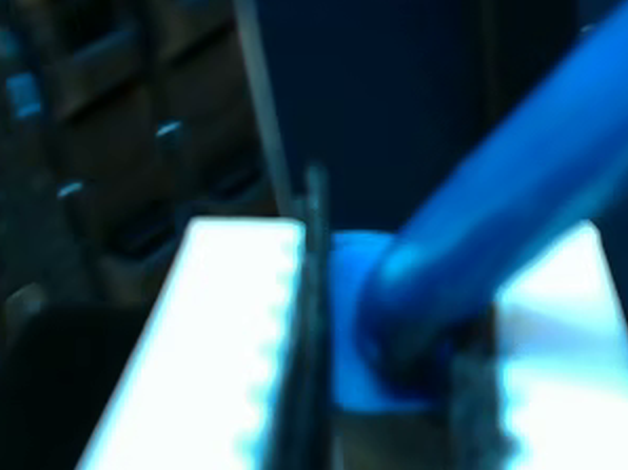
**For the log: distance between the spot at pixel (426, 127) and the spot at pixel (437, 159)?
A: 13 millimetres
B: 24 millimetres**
A

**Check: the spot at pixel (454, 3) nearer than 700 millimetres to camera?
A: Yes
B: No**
A

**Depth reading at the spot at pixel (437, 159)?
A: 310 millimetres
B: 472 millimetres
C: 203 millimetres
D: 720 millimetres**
B

